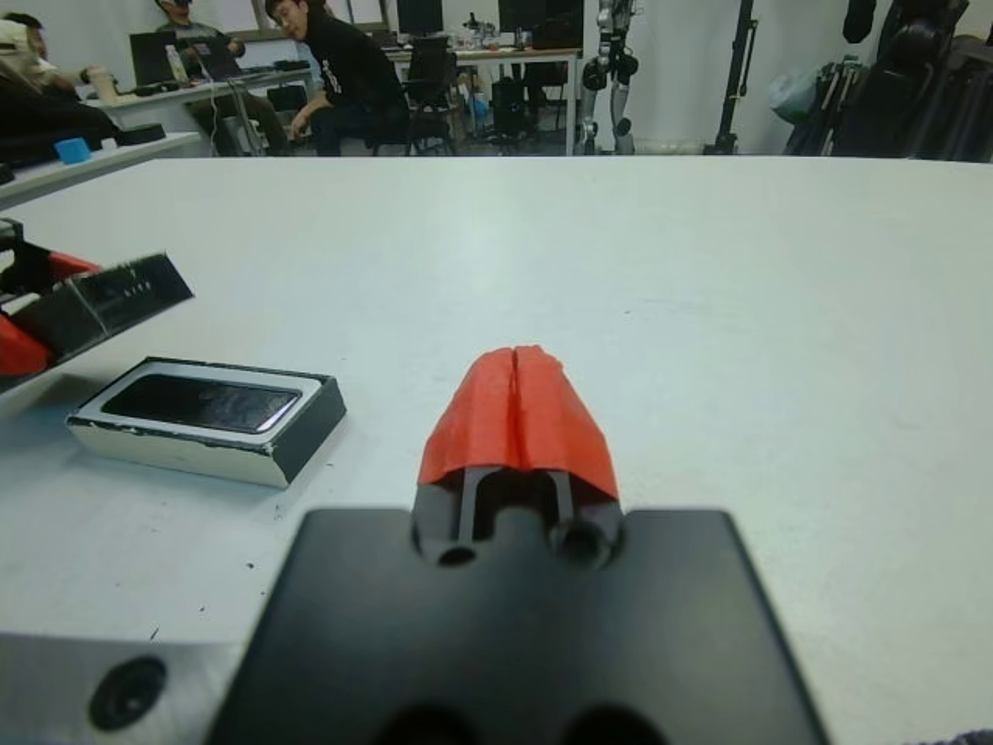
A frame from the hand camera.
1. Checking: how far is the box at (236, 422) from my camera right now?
The box at (236, 422) has a depth from the camera of 18.2 cm.
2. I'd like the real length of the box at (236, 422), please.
The actual length of the box at (236, 422) is close to 10.7 cm.
